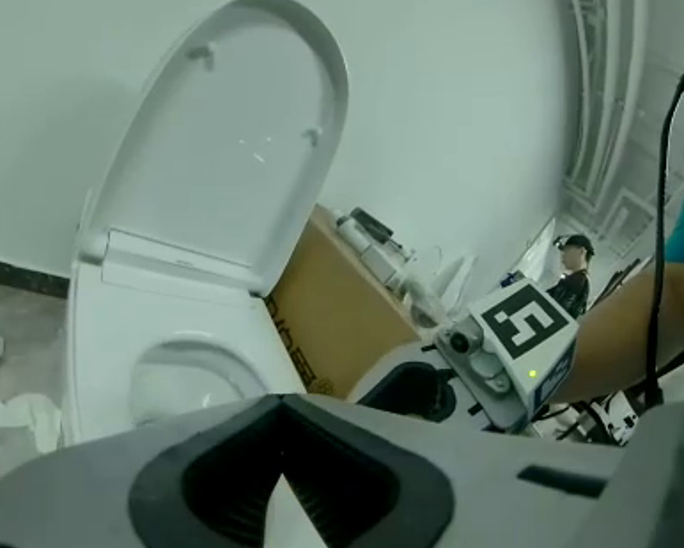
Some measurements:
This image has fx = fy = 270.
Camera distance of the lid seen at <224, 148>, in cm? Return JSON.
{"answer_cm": 39.6}

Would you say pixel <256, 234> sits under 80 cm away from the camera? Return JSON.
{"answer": true}

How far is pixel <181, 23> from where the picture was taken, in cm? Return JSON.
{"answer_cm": 37.0}

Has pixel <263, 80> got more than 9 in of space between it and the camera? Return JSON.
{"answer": true}

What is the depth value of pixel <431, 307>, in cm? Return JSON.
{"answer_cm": 52.3}

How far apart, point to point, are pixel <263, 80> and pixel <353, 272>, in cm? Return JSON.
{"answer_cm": 38.5}

